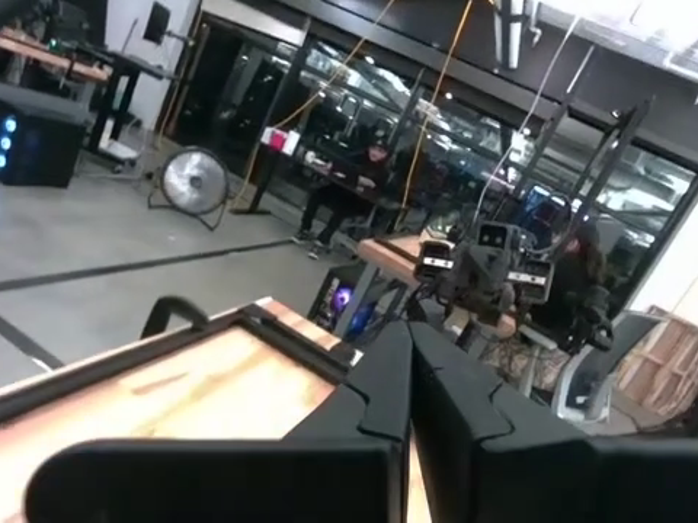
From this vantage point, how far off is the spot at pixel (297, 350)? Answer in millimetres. 1002 millimetres
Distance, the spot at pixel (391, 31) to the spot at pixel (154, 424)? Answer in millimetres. 4904 millimetres
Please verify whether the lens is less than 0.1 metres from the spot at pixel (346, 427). yes
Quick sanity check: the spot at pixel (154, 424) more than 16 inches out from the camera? yes
